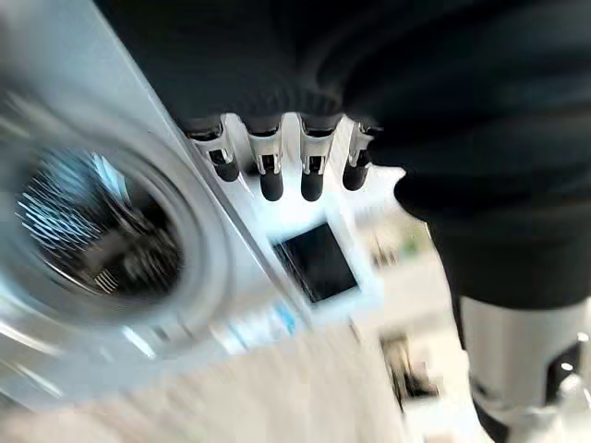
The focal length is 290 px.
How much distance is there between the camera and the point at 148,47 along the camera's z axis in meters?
0.077

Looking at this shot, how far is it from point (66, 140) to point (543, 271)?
1.618 ft

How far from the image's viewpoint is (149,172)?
39.0cm

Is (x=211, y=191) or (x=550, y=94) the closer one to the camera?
(x=550, y=94)

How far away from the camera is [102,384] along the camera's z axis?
0.585 metres

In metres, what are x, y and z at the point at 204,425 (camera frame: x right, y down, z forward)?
(-0.320, 0.618, 0.939)

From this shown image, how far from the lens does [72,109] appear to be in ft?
1.104

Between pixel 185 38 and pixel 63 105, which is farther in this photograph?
pixel 63 105

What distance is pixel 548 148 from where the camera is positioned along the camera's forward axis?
2.58 inches

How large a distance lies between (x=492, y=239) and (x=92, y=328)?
0.625 m

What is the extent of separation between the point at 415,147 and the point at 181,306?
1.661 feet

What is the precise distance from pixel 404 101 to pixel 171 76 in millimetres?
69

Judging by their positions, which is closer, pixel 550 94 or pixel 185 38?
pixel 550 94

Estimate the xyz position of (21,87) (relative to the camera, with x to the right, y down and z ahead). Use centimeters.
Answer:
(-30.0, -16.3, 29.9)

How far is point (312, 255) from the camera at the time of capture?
450 millimetres

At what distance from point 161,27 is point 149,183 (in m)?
0.360

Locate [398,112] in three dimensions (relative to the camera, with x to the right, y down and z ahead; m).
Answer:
(0.023, -0.031, 0.069)

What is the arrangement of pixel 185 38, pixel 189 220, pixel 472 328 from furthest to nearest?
pixel 189 220
pixel 472 328
pixel 185 38

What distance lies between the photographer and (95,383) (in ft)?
1.916

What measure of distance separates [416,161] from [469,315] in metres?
0.082

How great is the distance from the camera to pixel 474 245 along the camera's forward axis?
9.7 cm

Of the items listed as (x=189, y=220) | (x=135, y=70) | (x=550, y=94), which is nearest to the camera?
(x=550, y=94)

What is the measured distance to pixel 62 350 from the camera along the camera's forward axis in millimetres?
531
